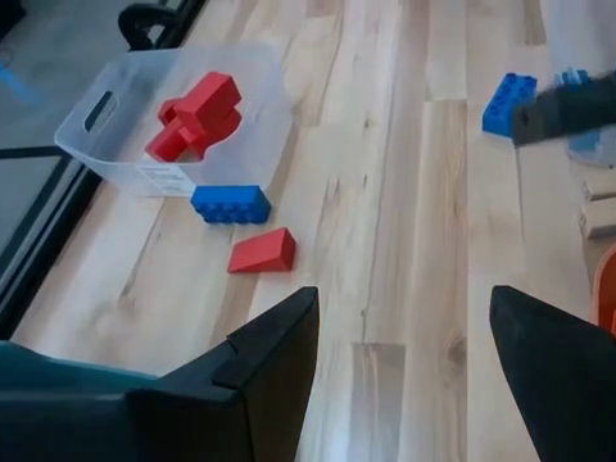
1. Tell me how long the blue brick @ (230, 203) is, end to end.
0.071 m
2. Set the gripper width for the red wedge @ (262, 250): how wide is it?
0.033 m
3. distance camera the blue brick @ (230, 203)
0.371 m
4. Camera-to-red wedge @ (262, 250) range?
0.353 m
